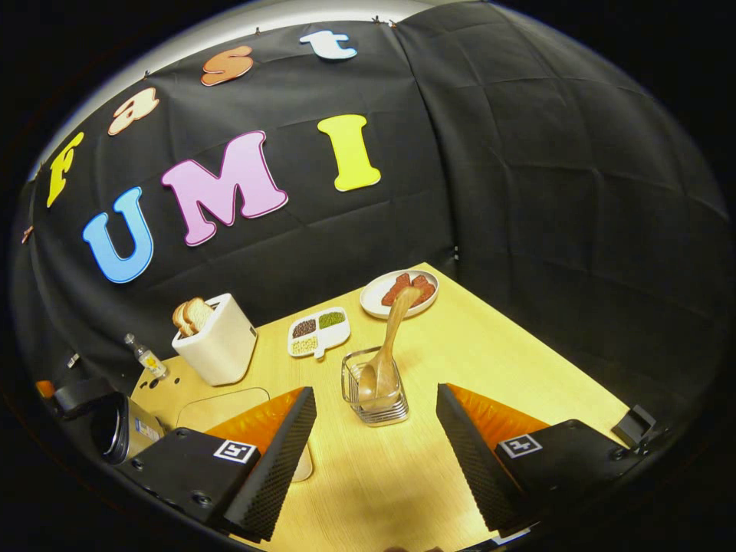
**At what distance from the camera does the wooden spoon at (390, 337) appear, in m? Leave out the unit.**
0.315

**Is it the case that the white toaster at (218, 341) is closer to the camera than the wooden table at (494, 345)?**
No.

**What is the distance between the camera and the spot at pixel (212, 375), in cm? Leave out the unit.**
44.4

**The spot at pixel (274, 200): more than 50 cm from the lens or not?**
Yes.

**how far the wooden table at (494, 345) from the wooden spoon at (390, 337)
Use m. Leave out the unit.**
0.212

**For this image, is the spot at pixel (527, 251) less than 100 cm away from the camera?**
Yes.

